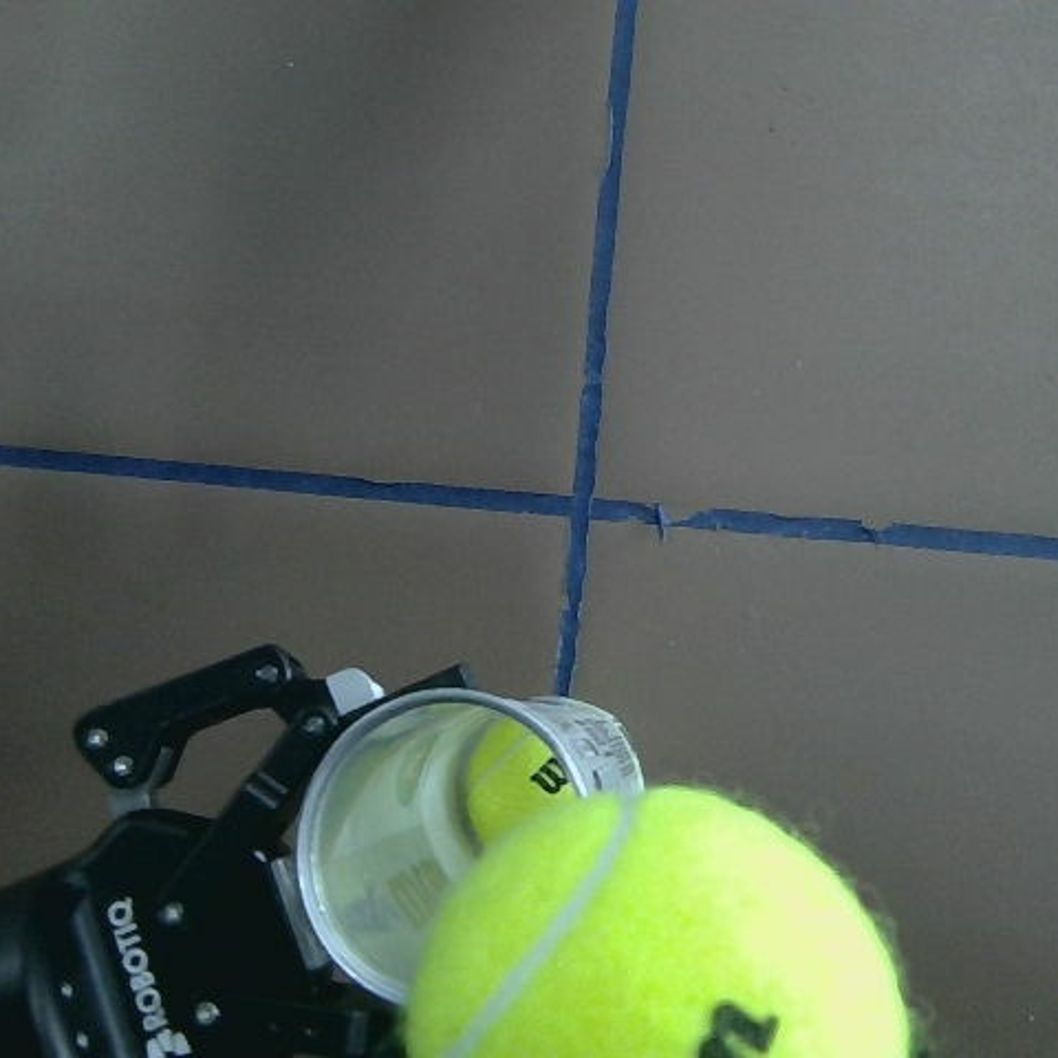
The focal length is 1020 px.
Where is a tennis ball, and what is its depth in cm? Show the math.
Position in the image: (657, 924)
Edge pixels: (435, 922), (873, 922)
Size in the image = 873 - 435 = 438 px
True size ≈ 8.1 cm
Distance from the camera = focal length × true size / size in the image = 1020 × 8.1 / 438 = 18.9 cm
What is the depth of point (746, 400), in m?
0.47
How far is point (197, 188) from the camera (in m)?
0.52
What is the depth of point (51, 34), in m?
0.54
